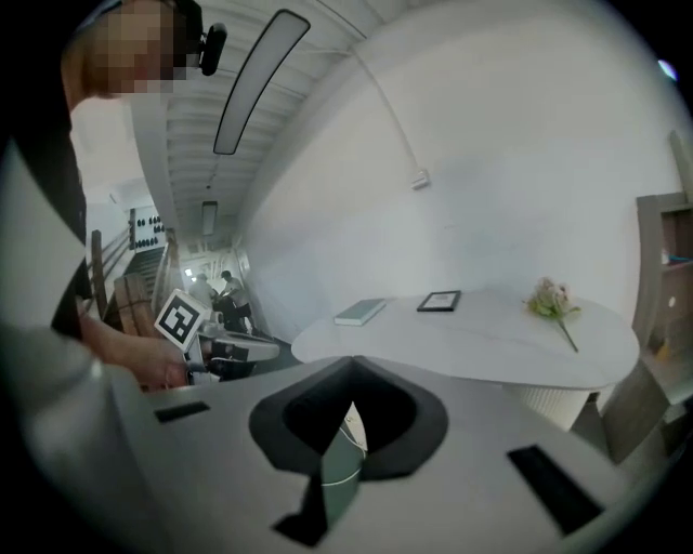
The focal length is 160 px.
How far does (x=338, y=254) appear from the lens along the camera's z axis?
1.242m

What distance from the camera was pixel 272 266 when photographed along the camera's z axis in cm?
220.1

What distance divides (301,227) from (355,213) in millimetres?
677

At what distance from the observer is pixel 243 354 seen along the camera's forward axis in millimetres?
209

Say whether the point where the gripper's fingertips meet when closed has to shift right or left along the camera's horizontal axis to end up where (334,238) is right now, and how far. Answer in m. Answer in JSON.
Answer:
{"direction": "left", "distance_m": 0.098}

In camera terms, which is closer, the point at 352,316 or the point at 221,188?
the point at 352,316

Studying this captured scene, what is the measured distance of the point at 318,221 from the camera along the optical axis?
1.311 metres

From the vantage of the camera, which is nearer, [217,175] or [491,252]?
[491,252]

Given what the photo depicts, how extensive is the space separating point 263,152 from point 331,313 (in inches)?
86.90

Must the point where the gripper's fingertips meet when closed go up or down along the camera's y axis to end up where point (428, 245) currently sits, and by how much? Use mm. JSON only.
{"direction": "up", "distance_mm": 203}

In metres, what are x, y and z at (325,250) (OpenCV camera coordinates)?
(-0.185, -0.199, 1.335)

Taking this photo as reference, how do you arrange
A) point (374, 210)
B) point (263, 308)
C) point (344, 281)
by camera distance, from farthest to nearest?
1. point (263, 308)
2. point (344, 281)
3. point (374, 210)

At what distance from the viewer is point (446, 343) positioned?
15.76 inches

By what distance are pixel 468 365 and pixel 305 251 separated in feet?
4.851

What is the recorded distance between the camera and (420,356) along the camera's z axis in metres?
0.389

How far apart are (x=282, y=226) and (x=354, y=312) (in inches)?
56.39

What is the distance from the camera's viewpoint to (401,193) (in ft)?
2.644

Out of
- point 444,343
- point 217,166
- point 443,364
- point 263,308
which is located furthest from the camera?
point 263,308

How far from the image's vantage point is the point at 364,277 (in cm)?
111.9

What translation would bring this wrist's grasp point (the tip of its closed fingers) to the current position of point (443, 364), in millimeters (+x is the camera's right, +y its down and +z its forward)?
(237, 163, 223)

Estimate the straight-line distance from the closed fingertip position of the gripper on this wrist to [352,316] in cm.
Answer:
68.3

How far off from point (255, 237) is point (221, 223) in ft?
5.188

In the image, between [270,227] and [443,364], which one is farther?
[270,227]

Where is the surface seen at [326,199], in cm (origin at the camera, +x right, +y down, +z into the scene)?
(-16.5, -58.1, 119.4)

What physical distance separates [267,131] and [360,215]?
64.34 inches

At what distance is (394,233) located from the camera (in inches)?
35.11

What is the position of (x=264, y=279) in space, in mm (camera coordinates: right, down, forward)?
(-1391, 91, 2557)
